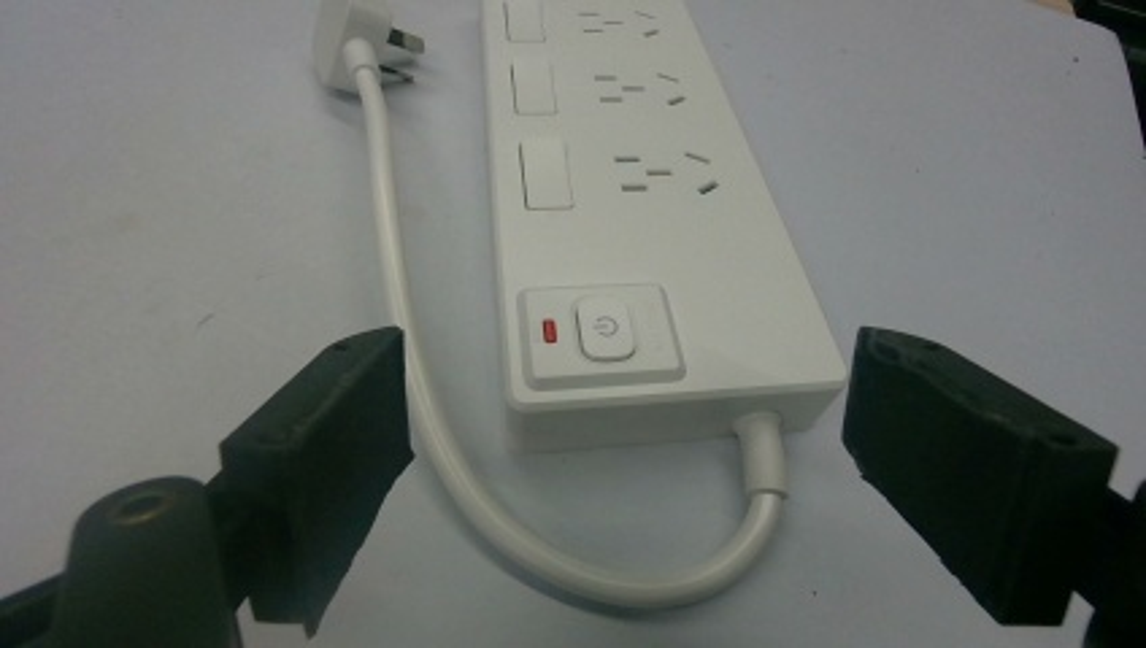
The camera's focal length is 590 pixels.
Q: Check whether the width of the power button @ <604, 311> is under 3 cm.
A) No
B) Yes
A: B) Yes
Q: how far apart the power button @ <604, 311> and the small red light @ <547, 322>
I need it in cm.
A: 1.4 cm
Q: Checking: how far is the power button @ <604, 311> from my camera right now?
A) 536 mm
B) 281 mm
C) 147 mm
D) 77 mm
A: C) 147 mm
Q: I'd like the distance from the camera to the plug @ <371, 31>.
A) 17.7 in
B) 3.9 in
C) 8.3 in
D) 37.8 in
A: C) 8.3 in
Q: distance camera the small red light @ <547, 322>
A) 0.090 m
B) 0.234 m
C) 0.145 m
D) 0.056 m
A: C) 0.145 m
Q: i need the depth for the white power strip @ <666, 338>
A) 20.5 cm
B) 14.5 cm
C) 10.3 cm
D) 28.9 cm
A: B) 14.5 cm
